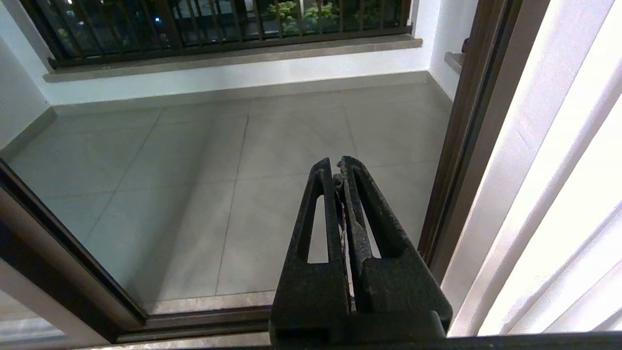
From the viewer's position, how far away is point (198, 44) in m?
2.072

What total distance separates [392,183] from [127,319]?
109.4cm

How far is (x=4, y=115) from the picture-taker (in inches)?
69.60

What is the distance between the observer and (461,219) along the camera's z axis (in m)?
0.637

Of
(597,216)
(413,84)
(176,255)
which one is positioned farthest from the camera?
(413,84)

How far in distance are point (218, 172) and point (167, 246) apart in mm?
396

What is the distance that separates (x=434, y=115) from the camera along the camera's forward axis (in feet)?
5.246

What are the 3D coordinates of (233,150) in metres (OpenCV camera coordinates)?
(-0.385, -0.128, 1.538)

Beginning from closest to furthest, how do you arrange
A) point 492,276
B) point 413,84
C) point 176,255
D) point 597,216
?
point 597,216 → point 492,276 → point 176,255 → point 413,84

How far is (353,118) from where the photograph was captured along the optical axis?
1633mm

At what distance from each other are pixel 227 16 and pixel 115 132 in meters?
0.987

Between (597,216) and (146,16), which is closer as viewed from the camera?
(597,216)

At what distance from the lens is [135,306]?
3.360 ft

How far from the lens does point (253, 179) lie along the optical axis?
1.397 metres

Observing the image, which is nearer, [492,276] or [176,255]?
[492,276]

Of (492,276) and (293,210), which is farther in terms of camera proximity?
(293,210)

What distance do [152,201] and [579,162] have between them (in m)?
1.440

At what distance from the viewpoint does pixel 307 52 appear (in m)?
1.912

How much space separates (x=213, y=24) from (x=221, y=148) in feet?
3.166

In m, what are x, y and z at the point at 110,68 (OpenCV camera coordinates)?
(-1.297, -0.691, 1.983)

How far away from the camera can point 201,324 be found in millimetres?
1026

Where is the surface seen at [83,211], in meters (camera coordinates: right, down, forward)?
(-1.008, 0.154, 1.363)

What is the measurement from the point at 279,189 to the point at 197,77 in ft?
3.621
